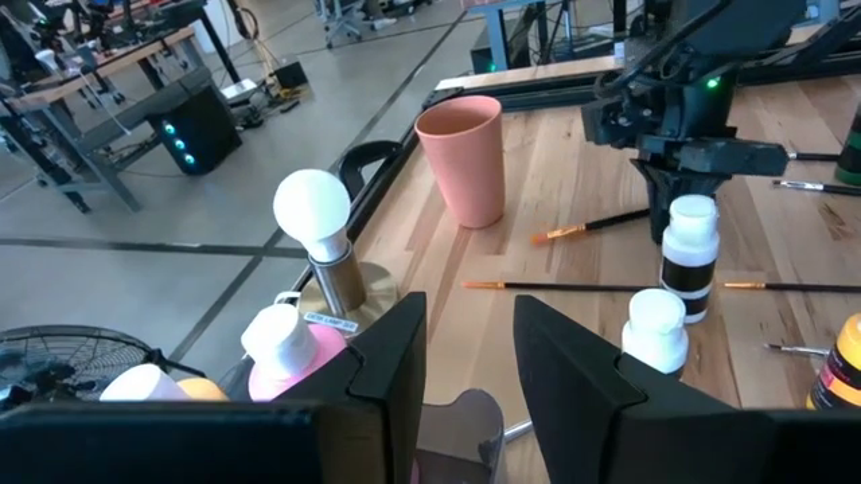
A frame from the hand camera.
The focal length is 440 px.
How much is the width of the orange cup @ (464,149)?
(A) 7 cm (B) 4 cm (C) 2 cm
(A) 7 cm
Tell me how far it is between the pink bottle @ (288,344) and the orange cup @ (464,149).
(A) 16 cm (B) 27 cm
(B) 27 cm
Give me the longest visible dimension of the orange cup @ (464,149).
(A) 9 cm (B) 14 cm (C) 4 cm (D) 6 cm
(B) 14 cm
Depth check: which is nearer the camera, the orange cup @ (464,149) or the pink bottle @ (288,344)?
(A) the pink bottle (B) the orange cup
(A) the pink bottle
